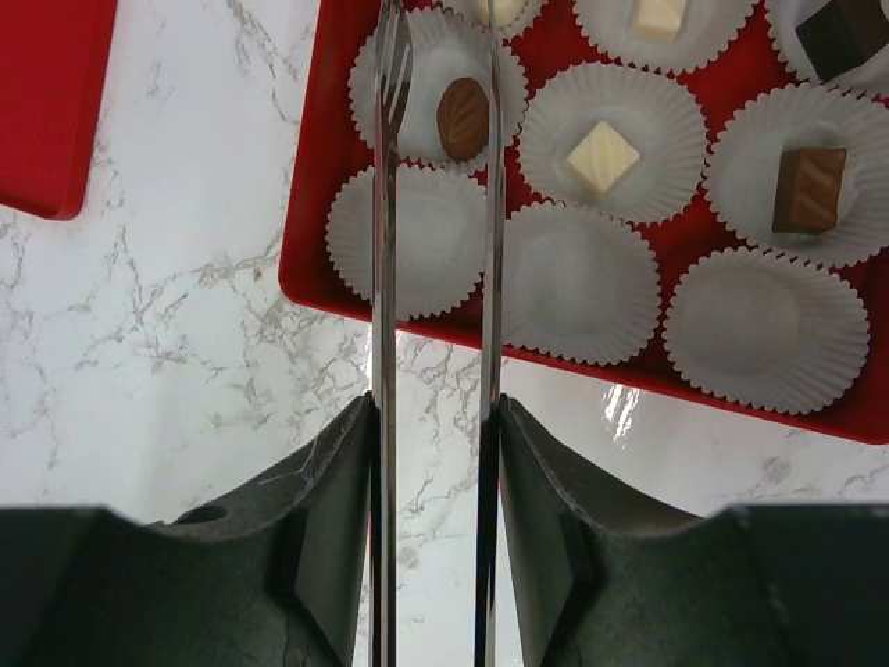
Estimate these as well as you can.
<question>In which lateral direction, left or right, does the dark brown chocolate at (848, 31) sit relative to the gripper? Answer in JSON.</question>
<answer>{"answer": "right"}</answer>
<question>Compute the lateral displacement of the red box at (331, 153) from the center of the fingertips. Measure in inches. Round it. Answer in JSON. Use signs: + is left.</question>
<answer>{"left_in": 2}</answer>
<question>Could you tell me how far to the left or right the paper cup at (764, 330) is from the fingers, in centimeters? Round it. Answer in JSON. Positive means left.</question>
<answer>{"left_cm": -15}</answer>
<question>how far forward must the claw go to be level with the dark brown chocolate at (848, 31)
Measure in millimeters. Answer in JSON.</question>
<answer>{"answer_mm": 146}</answer>
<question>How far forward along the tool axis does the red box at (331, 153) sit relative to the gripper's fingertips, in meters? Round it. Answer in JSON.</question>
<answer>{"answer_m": 0.14}</answer>
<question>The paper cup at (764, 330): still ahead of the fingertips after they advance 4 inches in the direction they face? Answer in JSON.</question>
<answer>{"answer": false}</answer>
